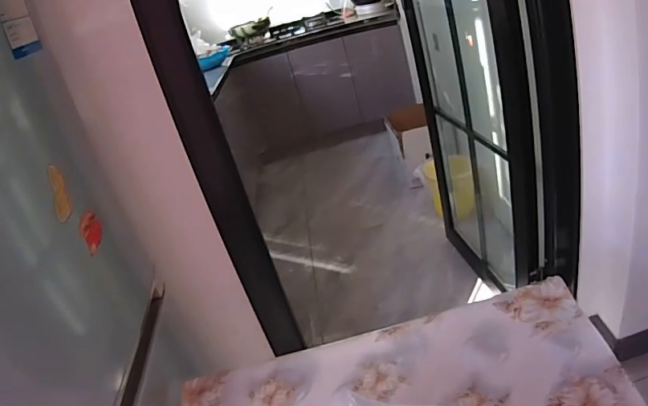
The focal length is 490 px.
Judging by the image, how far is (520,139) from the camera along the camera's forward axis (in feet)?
3.42

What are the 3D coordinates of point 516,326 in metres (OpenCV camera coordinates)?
(0.289, 0.178, 0.678)

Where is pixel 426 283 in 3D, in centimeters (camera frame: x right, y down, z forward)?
(37.8, 29.4, 177.8)

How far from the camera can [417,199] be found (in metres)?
2.25

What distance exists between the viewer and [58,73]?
0.78 meters

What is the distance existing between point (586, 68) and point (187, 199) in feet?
2.77

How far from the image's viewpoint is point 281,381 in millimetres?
719

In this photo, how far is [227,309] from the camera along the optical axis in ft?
3.27

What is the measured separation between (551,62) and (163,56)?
74.9 centimetres

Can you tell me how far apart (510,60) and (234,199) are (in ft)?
2.12

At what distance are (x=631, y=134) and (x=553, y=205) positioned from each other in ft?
0.88

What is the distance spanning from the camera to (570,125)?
963 mm

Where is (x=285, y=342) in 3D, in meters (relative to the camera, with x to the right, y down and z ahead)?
(-0.091, 0.318, 1.098)

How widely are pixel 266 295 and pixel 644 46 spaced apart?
3.123ft

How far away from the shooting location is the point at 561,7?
83.8cm

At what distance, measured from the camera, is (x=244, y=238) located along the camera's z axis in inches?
38.96

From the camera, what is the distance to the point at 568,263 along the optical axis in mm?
1105
